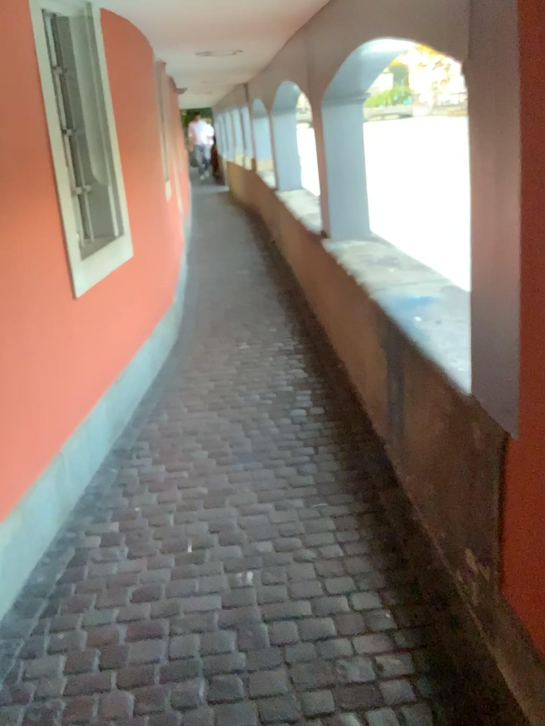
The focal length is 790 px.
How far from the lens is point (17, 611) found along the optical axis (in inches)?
97.4

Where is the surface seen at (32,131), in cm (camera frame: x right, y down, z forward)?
(-88, -85, 287)

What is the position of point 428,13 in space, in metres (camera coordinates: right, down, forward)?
(0.45, -1.01, 2.24)

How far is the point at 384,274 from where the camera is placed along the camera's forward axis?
3.76 m

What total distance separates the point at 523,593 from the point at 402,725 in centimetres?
42

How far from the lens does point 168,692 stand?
2.07 m

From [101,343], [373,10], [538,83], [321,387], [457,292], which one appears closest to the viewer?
[538,83]

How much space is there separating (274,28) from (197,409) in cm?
235

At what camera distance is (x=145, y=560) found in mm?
2685

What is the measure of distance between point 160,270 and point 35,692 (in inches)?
125

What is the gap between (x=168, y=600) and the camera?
2452mm

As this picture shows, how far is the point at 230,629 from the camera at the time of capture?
7.50 ft

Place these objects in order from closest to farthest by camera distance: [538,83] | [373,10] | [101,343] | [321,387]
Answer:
[538,83]
[373,10]
[101,343]
[321,387]

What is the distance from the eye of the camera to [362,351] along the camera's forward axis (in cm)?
391

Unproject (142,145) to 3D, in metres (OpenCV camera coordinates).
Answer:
(-0.75, -1.25, 4.51)

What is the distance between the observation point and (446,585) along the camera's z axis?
7.73 feet

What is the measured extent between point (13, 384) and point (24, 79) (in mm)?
1119

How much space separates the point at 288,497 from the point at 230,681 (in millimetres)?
1010

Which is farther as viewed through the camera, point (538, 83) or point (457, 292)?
point (457, 292)

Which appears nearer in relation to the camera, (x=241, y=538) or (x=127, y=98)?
(x=241, y=538)

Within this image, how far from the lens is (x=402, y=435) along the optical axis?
2904mm

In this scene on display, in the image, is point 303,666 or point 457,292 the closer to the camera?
point 303,666

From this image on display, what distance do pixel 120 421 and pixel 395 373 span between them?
4.89 feet
